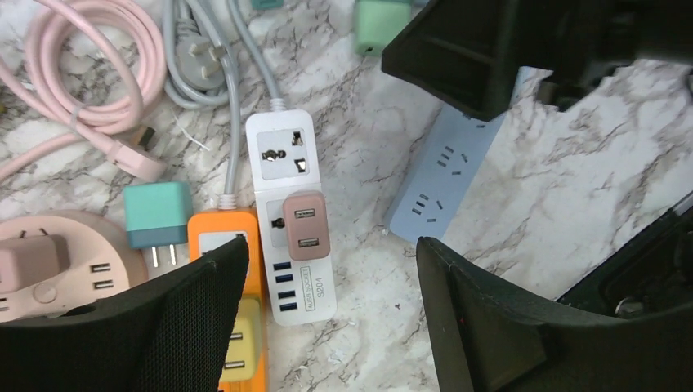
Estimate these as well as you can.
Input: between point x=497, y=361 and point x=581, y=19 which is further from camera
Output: Point x=581, y=19 is deeper.
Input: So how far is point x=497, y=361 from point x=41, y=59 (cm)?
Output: I'd say 32.3 cm.
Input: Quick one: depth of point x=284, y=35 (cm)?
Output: About 28.0 cm.
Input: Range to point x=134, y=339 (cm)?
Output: Maybe 6.8 cm.
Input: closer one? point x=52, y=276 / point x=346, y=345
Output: Going with point x=52, y=276.
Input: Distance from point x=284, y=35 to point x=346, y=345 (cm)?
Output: Best guess: 26.0 cm.
